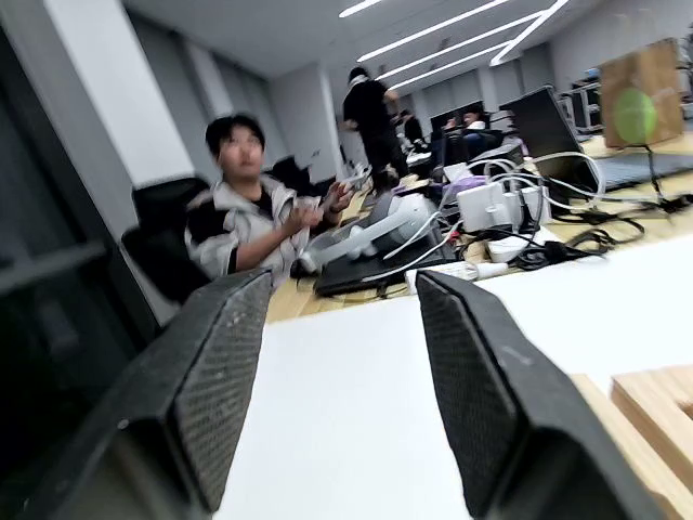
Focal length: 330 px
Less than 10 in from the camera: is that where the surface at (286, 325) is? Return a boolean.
false
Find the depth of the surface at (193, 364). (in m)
about 0.057 m
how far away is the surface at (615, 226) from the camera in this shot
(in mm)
about 523 mm
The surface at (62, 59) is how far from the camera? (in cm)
about 116.6 cm
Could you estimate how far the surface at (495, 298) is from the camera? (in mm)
about 74 mm
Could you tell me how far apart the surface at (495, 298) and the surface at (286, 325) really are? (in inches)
about 18.4 in
